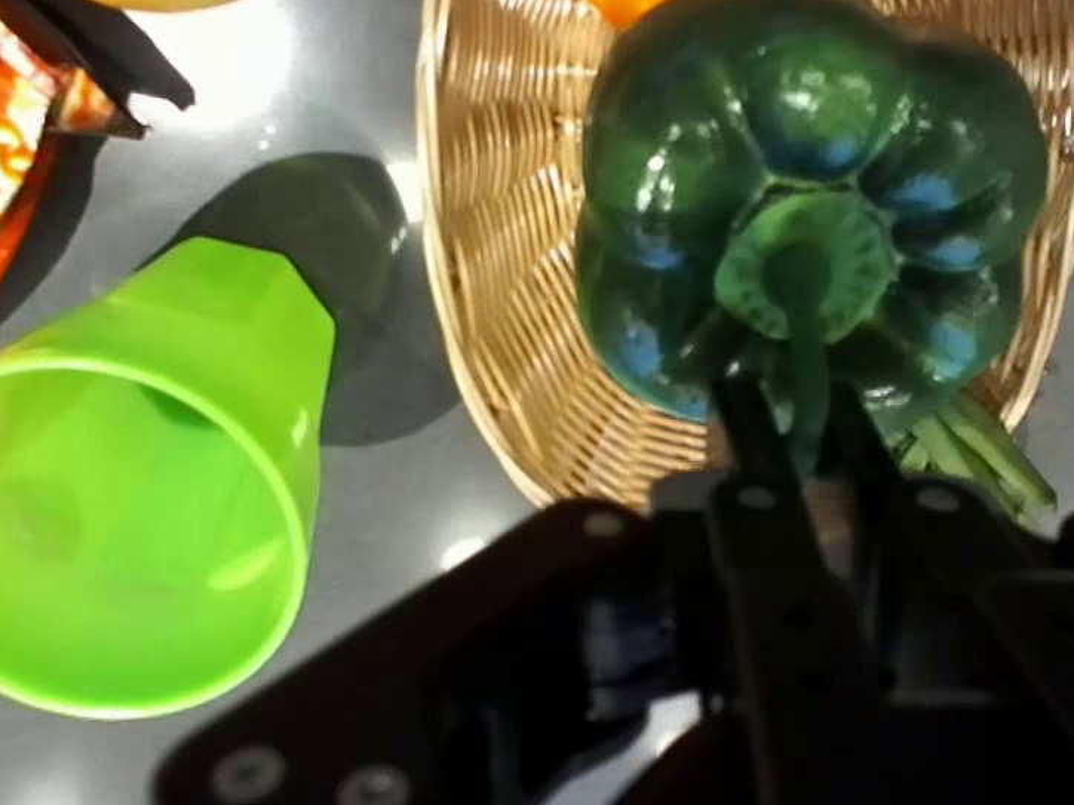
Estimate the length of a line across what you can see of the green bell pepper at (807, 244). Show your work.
True size ≈ 7.6 cm
Edges: (577, 238), (1019, 250)
Size in pixels = √((1019 - 577)² + (250 - 238)²) = 442 px
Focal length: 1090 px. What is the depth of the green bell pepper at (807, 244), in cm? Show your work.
Distance from the camera = focal length × true size / size in pixels = 1090 × 7.6 / 442 = 18.7 cm
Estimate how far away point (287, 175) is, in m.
0.31
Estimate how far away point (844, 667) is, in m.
0.09
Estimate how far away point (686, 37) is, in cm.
17.2
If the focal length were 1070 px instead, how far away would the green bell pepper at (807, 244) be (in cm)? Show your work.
Distance from the camera = focal length × true size / size in pixels = 1070 × 7.6 / 442 = 18.4 cm
